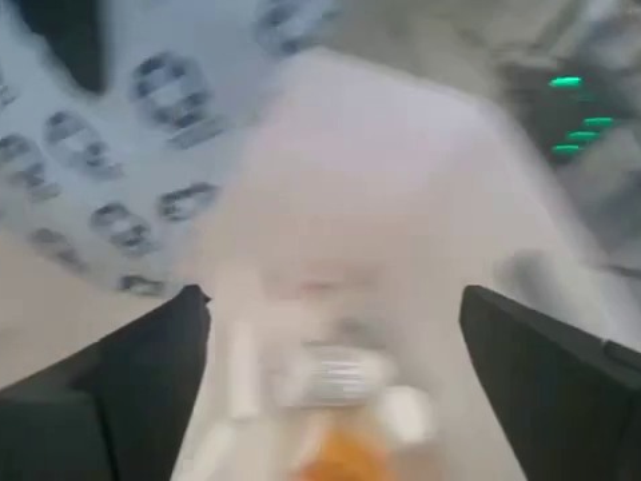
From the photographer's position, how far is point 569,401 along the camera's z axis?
73 mm

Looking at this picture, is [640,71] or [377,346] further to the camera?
[640,71]

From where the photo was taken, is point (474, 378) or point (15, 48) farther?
point (474, 378)

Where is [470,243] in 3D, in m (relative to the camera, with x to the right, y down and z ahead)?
(0.108, 0.002, 0.316)

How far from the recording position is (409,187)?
0.361m

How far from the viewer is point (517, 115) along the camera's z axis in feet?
10.170

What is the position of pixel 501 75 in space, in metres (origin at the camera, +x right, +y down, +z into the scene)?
(1.416, -1.294, 3.423)

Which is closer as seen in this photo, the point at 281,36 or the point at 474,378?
the point at 281,36

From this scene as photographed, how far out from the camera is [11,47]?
0.457 feet

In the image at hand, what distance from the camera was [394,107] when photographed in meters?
0.301

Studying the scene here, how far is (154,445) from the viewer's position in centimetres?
7.3

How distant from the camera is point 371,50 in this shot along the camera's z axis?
273.8cm

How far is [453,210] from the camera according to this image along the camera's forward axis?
1.098 feet

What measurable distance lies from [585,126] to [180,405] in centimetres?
327.5

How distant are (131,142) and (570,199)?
3.057m

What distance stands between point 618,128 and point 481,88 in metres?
0.885

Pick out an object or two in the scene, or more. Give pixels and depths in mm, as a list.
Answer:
- orange bottle [335, 448]: 308 mm

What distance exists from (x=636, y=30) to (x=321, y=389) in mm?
3473
